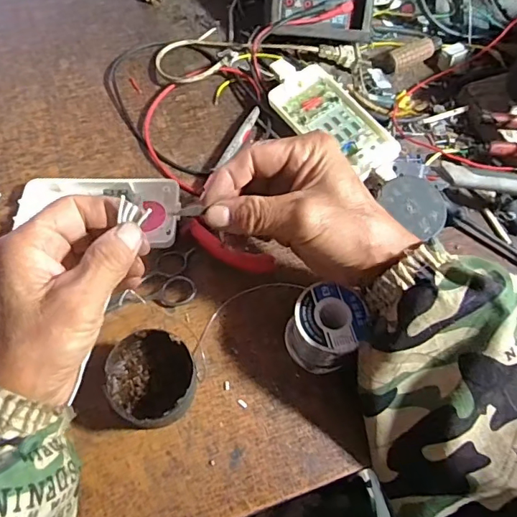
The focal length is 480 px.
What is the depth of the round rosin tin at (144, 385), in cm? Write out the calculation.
Opposite edges: (150, 329), (150, 429)
Physical size ≈ 6.8 cm
Size in the image = 429 − 329 = 100 px
Depth = focal length × physical size / size in the image = 480 × 6.8 / 100 = 32.6 cm
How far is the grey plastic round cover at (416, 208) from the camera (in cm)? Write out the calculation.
Opposite edges: (386, 181), (439, 233)
Physical size ≈ 6.0 cm
Size in the image = √((439 − 386)² + (233 − 181)²) = 74 px
Depth = focal length × physical size / size in the image = 480 × 6.0 / 74 = 38.9 cm
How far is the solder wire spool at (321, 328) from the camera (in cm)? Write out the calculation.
Opposite edges: (325, 282), (325, 373)
Physical size ≈ 6.5 cm
Size in the image = 373 − 282 = 91 px
Depth = focal length × physical size / size in the image = 480 × 6.5 / 91 = 34.3 cm
